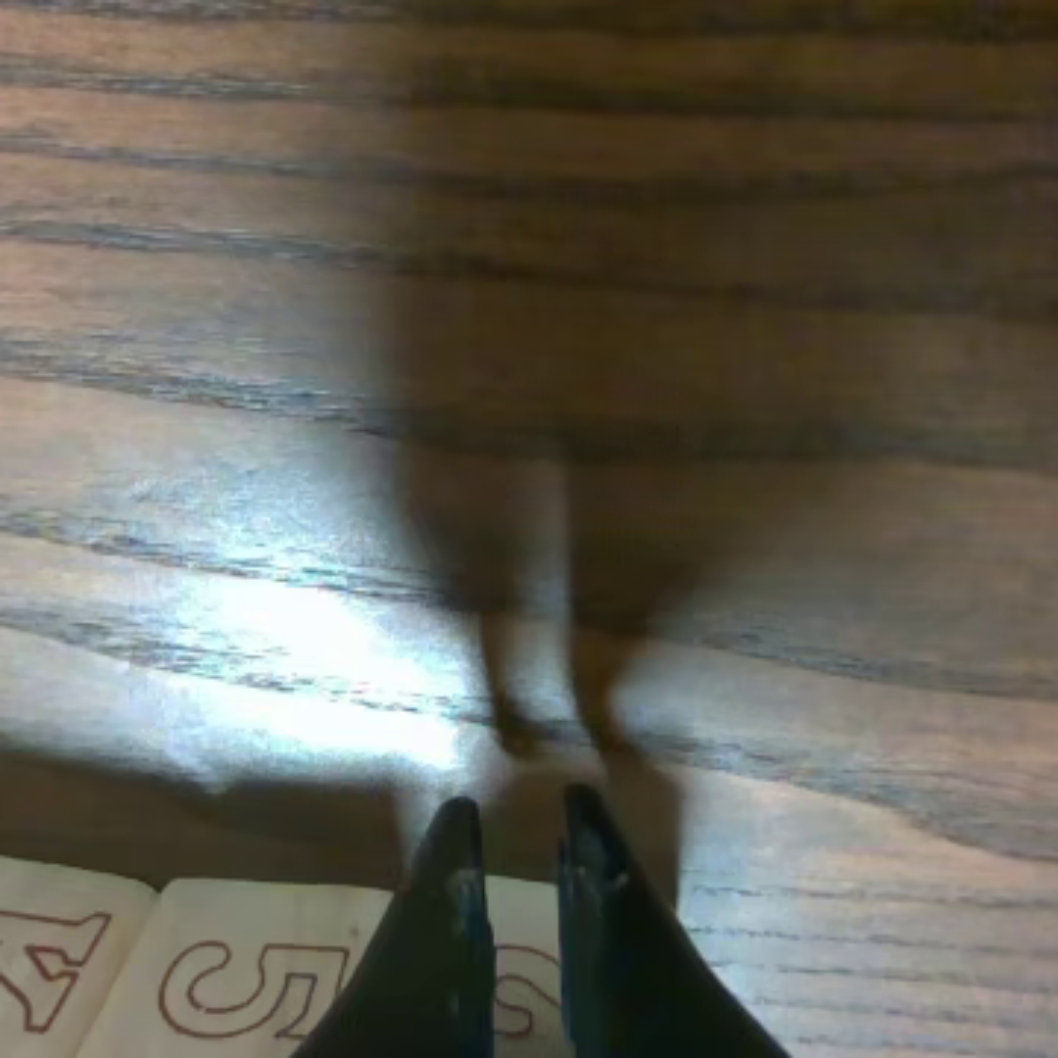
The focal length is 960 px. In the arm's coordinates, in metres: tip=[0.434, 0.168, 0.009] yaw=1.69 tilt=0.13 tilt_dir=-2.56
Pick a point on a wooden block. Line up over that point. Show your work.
Wooden block: at (248, 953)
Spot straight below the gripper: (504, 783)
Offset right in the image ≈ -0.028 m
Offset up in the image ≈ -0.018 m
Image right, in the arm's axes = (cos(yaw), sin(yaw)) = (cos(1.69), sin(1.69)) = (-0.119, 0.993)
Image up, in the arm's axes = (-sin(yaw), cos(yaw)) = (-0.993, -0.119)
Move = offset right × image right + offset up × image up = -0.028 × (-0.119, 0.993) + (-0.018) × (-0.993, -0.119) = (0.021, -0.026) m
Goal = tip + move = (0.434, 0.168) + (0.021, -0.026) = (0.455, 0.142) m
Distance to move = √(0.021² + (-0.026)²) = 0.033 m
Lined up already (within 0.02 m)? 0.033 ≥ 0.02, so no
